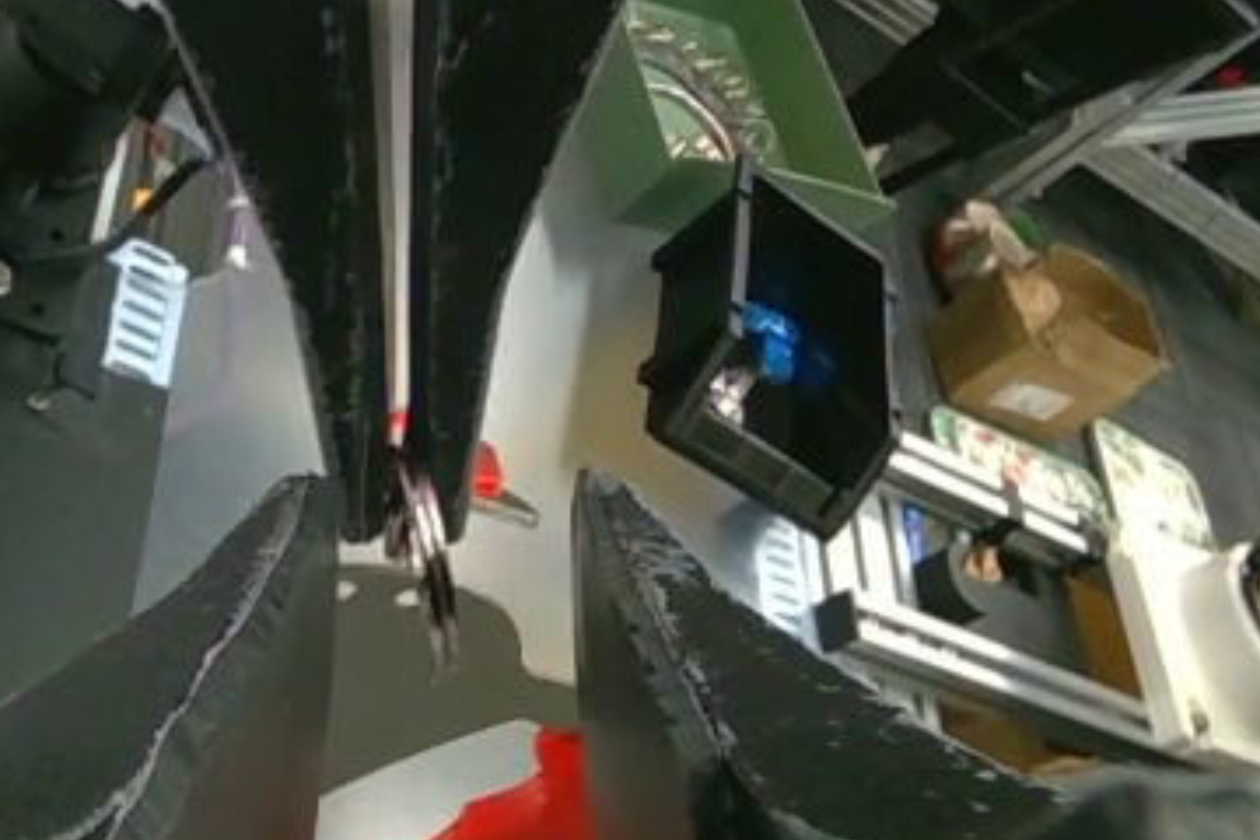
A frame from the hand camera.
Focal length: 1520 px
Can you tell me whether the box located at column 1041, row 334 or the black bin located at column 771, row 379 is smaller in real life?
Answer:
the black bin
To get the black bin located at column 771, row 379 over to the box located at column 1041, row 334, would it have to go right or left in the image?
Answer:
right
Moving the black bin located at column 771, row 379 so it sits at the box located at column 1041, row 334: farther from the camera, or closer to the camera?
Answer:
farther
